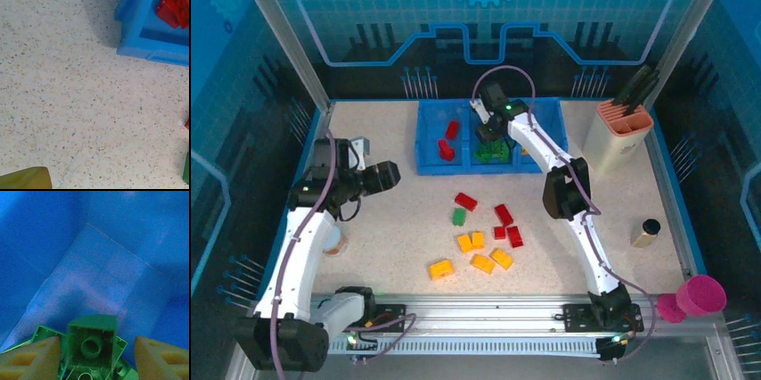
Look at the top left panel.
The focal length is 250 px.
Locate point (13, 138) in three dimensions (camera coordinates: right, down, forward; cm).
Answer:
(-8.8, 4.9, 29.2)

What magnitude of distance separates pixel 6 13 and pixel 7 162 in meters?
0.174

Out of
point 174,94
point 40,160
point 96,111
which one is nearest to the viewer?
point 40,160

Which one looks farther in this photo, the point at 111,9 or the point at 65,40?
the point at 111,9

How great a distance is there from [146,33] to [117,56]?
5.8 centimetres

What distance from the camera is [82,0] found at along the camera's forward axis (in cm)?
34.0

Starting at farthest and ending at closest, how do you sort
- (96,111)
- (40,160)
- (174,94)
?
(174,94)
(96,111)
(40,160)

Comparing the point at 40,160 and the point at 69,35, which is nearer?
the point at 40,160

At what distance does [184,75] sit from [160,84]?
0.142 feet

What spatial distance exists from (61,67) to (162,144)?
0.167m

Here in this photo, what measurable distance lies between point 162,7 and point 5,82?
0.745 feet

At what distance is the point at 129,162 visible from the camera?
314mm

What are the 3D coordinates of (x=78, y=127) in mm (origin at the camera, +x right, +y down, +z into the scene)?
(-19, 40, 309)

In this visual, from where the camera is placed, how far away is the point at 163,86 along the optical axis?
13.55 inches

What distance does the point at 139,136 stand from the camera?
12.72 inches

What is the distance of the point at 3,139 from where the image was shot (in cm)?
29.0

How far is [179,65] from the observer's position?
12.95 inches

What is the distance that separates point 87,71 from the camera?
32.4 cm

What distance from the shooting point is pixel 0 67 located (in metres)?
0.303

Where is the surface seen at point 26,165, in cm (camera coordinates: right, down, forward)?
(-7.4, 7.8, 29.0)

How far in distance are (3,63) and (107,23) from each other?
0.141 meters

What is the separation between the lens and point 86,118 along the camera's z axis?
1.027 feet

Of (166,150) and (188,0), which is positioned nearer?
(188,0)
